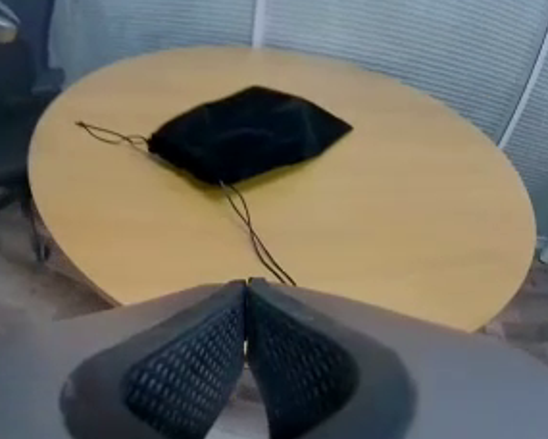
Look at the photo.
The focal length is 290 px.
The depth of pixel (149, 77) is 0.57m.
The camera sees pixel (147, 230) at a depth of 0.29m.
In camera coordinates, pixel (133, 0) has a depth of 0.85m.
